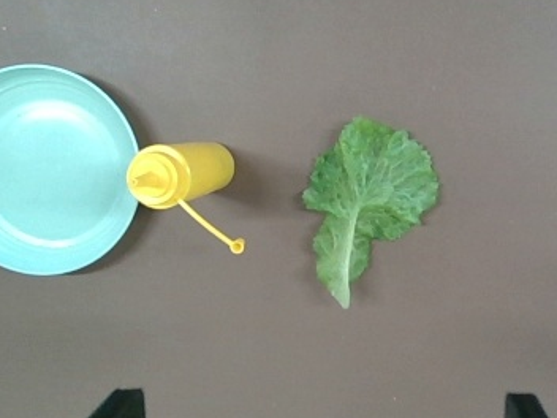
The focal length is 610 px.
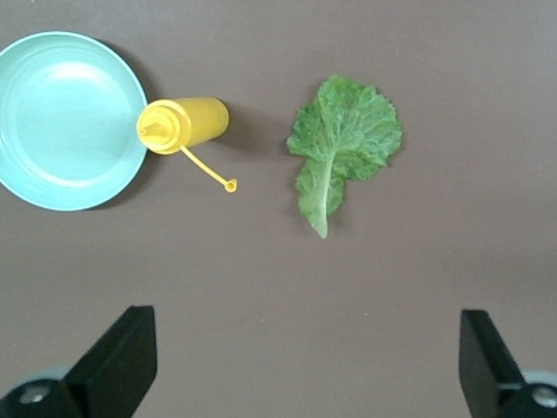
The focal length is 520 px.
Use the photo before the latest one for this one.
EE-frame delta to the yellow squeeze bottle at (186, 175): left by 0.124 meters, up by 0.033 meters and forward by 0.297 meters
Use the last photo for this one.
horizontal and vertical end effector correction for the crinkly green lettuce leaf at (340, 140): right by 0.007 meters and up by 0.004 meters
